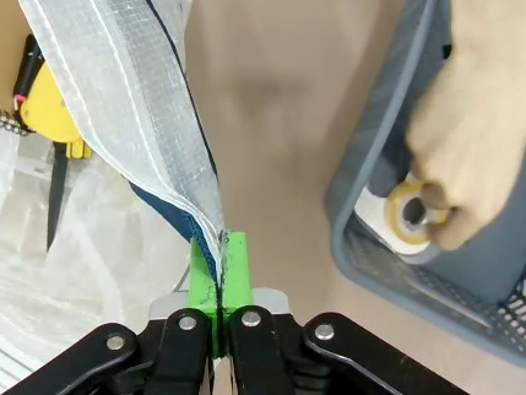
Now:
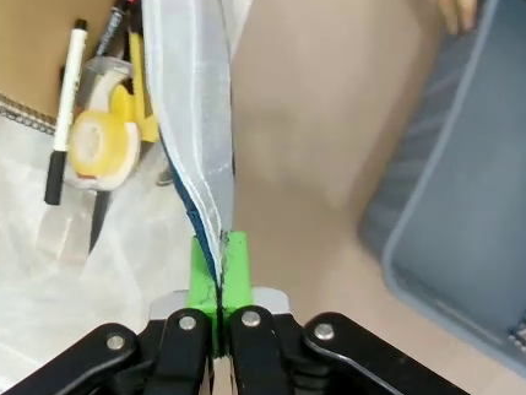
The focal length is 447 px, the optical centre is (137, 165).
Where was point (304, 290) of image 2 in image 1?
[278, 269]
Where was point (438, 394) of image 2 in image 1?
on the gripper
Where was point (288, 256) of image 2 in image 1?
[254, 233]
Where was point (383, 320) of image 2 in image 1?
[360, 295]
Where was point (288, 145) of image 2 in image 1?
[246, 117]
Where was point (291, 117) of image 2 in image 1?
[247, 88]
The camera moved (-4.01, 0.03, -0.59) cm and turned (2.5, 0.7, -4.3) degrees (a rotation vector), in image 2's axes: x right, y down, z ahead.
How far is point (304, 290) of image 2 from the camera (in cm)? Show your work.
Match in image 1: (278, 269)
Lens distortion: too large to triangulate
Estimated depth ≈ 33.8 cm
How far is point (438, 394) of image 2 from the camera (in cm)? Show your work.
Match in image 1: it moves with the camera, so can't triangulate
Estimated depth ≈ 7.0 cm
